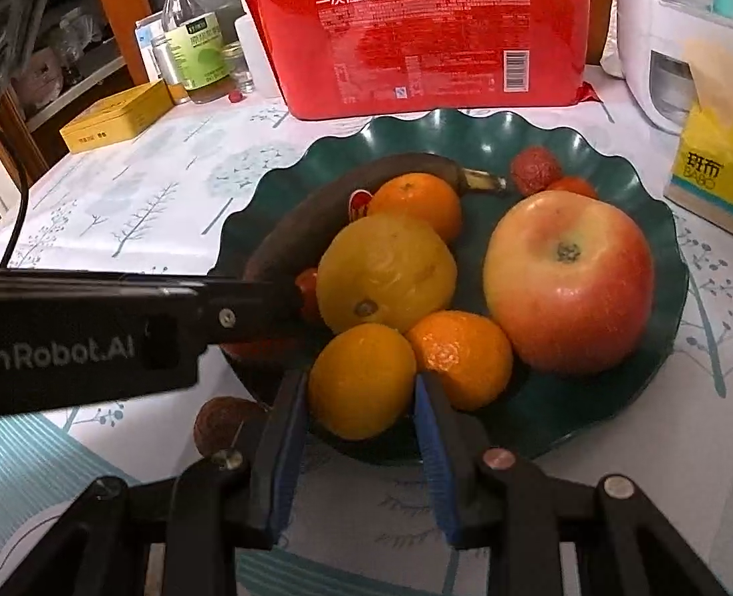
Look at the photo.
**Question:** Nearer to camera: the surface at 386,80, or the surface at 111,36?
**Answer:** The surface at 386,80.

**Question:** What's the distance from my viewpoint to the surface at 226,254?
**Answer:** 8.2 inches.

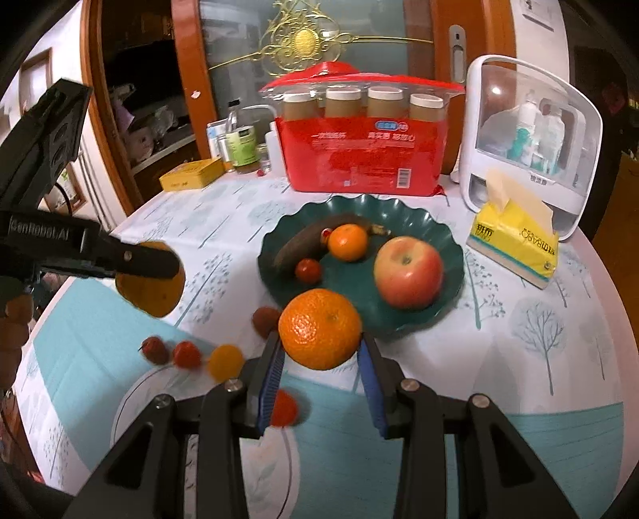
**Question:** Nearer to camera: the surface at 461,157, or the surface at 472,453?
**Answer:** The surface at 472,453.

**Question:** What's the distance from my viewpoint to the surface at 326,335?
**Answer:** 4.0 inches.

